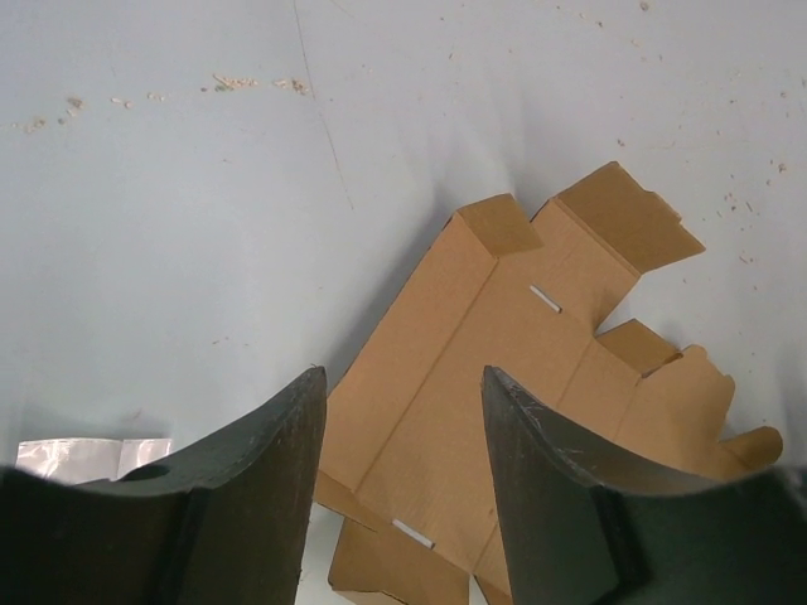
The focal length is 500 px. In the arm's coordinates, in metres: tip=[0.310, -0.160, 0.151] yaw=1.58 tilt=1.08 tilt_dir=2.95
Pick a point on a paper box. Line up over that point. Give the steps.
Paper box: pixel (511, 293)
Going straight down, the gripper lands at: (323, 381)
Error right in the picture ~ 0.123 m
Error up in the picture ~ 0.058 m
Picture right, in the arm's axes = (cos(yaw), sin(yaw)) = (cos(1.58), sin(1.58)) = (-0.009, 1.000)
Picture up, in the arm's axes = (-sin(yaw), cos(yaw)) = (-1.000, -0.009)
Move = error right * picture right + error up * picture up = 0.123 * (-0.009, 1.000) + 0.058 * (-1.000, -0.009) = (-0.059, 0.122) m
Target = tip + move = (0.310, -0.160) + (-0.059, 0.122) = (0.251, -0.038) m
Distance to move = sqrt((-0.059)**2 + 0.122**2) = 0.136 m
Already lined up (within 0.02 m)? 0.136 >= 0.02, so no
